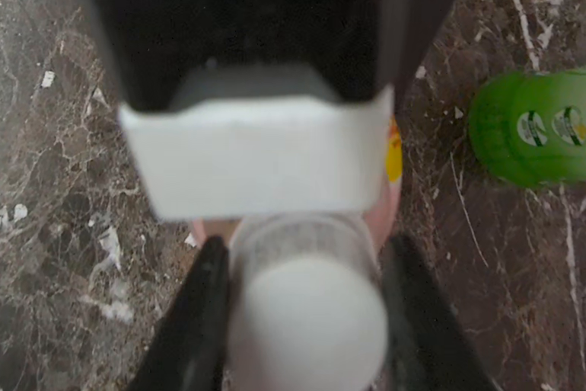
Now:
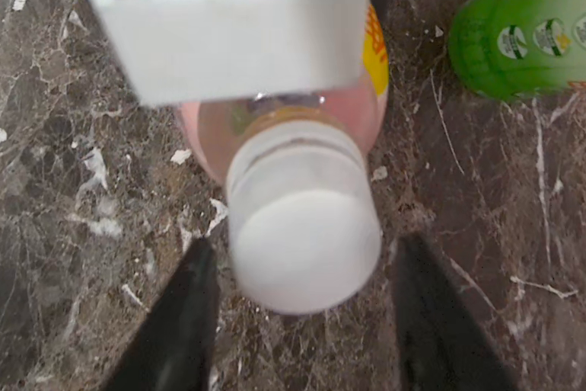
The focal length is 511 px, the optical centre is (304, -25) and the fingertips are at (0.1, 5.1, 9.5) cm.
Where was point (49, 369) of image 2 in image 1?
out of view
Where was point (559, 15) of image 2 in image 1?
[577, 103]
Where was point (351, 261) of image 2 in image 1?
[359, 364]
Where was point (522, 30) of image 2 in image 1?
[541, 117]
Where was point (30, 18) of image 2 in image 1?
[56, 95]
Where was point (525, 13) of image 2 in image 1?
[544, 98]
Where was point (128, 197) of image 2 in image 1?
[140, 280]
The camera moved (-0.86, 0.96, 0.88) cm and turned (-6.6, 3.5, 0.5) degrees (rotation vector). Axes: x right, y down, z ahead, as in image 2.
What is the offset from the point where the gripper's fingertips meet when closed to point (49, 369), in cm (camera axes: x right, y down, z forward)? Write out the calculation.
Match in image 1: out of view, so can't triangulate
Depth ≈ 25.3 cm
Right of the camera ≈ -12.7 cm
Down from the camera ≈ 18.2 cm
From the fingertips = (right, down, depth) - fingertips = (-12.7, 18.2, 25.3) - (0.1, 5.1, 9.5) = (-12.8, 13.1, 15.8) cm
If I closed now, would that point be between the fingertips? no
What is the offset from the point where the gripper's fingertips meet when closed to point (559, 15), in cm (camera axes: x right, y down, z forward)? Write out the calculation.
Match in image 1: (577, 103)
Lens distortion: small
Corrected for the turn = (577, 103) rotated by (6.6, -3.5, -0.5) degrees = (534, 37)
Shift in x = 534 - 559 = -25 px
Pixels from centre = 534 - 304 = 230 px
Depth = (focal length * move right - pixels from centre * move ahead) / shift = (511 * (-0.86) - 230 * 0.88) / (-25) = (-439.46 - 202.4) / (-25) = -641.86 / (-25) = 25.7 cm
Right of the camera = (x - centre x) * depth / focal length = (559 - 304) * 25.7 / 511 = 12.8 cm
Down from the camera = (y - centre y) * depth / focal length = (15 - (-25)) * 25.7 / 511 = 2.0 cm
From the fingertips = (right, down, depth) - fingertips = (12.8, 2.0, 25.7) - (0.1, 5.1, 9.5) = (12.7, -3.1, 16.2) cm
If I closed now, would that point be between the fingertips? no
